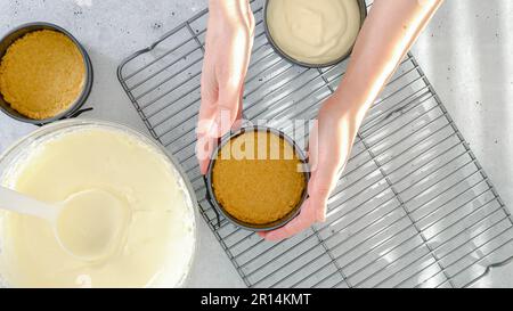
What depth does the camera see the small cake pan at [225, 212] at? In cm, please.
99.4 cm.

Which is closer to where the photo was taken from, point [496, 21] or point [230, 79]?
Point [230, 79].

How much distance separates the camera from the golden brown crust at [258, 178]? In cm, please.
99.4 cm.

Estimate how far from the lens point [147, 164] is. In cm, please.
93.2 cm.

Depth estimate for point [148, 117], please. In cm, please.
104.6 cm.

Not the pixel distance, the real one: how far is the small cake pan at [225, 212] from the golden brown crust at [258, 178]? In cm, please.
5.1 cm.

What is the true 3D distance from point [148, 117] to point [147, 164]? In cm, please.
12.6 cm.

